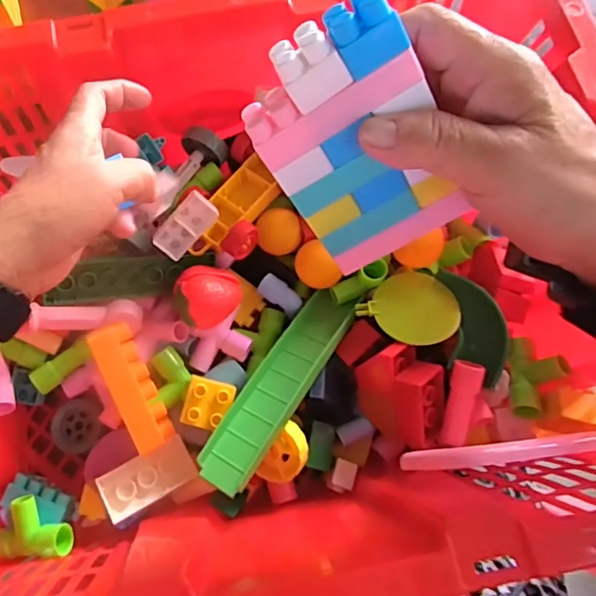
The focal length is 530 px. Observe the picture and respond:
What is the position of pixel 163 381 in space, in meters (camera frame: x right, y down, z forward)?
(-0.099, 0.059, 0.380)

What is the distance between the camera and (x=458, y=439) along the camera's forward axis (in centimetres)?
38.5

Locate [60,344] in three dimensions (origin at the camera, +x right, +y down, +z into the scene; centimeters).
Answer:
(-17.9, 3.4, 38.0)

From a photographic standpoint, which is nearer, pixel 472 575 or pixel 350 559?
pixel 472 575

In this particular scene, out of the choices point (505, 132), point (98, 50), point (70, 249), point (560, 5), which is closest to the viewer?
point (505, 132)

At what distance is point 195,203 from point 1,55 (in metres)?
0.159

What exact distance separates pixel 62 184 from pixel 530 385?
320 millimetres

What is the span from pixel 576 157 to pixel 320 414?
0.247 metres

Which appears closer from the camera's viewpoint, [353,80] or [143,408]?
[353,80]

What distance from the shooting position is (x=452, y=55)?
0.702ft

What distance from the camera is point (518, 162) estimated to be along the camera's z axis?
20.2cm

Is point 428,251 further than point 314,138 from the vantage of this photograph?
Yes

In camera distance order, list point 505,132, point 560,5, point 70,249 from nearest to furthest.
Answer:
point 505,132, point 70,249, point 560,5

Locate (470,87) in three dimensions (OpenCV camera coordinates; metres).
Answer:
(0.065, -0.083, 0.213)

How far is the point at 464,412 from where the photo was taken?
38.3cm

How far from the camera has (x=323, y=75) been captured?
20.4 cm

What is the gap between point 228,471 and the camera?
34.5cm

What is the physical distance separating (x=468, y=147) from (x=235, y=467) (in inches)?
9.42

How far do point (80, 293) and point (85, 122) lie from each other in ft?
0.473

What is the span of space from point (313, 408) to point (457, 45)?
0.258 m

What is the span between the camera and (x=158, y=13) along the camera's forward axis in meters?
0.324

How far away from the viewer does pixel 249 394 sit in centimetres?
38.0

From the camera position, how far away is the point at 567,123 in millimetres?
204
